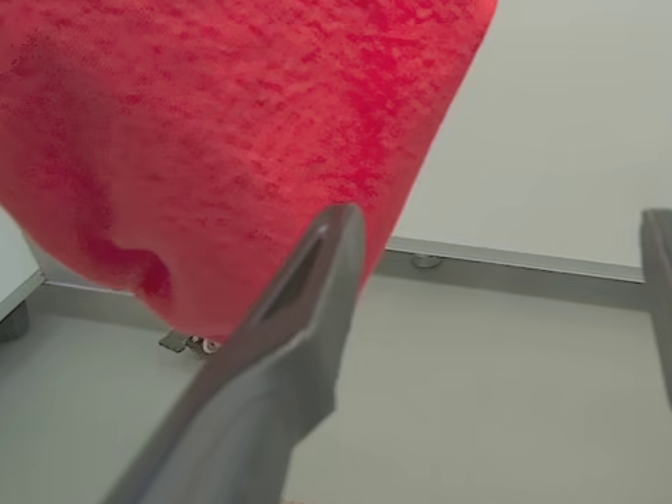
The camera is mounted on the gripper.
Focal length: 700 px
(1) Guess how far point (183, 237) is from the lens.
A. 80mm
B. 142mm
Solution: B. 142mm
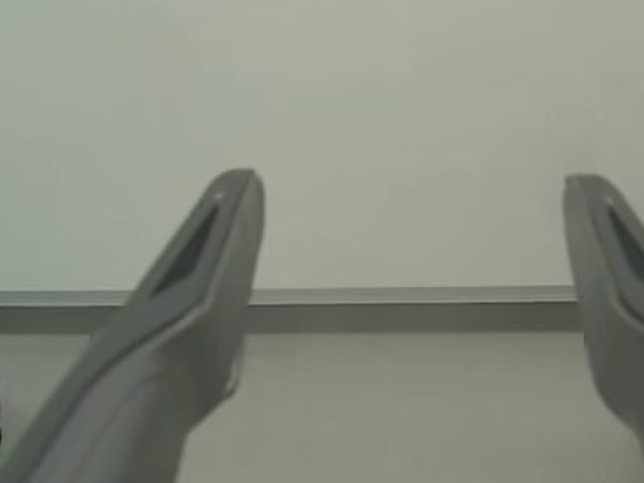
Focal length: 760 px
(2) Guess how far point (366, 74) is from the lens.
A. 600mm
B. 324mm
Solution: A. 600mm
